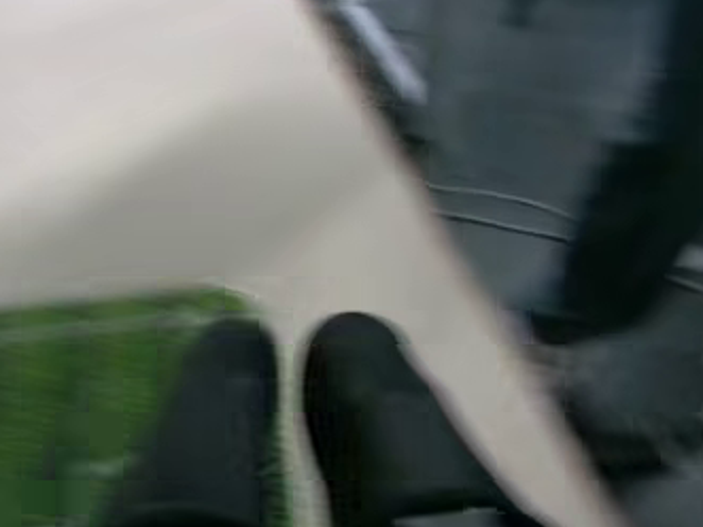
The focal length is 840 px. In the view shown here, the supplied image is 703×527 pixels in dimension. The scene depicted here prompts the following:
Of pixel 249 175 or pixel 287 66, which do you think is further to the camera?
pixel 287 66

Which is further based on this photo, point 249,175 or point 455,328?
point 249,175

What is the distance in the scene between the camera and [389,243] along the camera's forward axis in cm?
25.5

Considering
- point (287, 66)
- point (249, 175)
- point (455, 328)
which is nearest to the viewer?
point (455, 328)

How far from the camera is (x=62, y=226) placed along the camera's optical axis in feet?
0.872

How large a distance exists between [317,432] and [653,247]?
99.7cm

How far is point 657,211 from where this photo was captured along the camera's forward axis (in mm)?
1015

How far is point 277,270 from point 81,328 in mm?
58

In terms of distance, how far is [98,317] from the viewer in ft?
0.740

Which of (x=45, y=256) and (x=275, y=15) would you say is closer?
(x=45, y=256)

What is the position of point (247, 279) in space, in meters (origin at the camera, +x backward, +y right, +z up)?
(-0.241, -0.030, -0.005)

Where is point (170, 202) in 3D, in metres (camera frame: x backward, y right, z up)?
(-0.275, -0.060, 0.020)

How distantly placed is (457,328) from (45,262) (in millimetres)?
125

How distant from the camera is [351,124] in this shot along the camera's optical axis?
316mm

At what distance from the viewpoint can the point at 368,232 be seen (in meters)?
0.259

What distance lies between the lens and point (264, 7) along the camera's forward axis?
0.410 metres

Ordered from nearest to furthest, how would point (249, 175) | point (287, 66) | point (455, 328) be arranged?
point (455, 328) < point (249, 175) < point (287, 66)

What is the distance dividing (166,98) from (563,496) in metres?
0.228

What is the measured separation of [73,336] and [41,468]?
4.6 centimetres

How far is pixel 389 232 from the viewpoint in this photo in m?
0.259

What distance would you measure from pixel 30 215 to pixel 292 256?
0.305 feet

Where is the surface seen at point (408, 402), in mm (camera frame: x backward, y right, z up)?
(-81, 5, -13)

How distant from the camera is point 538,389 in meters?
0.207
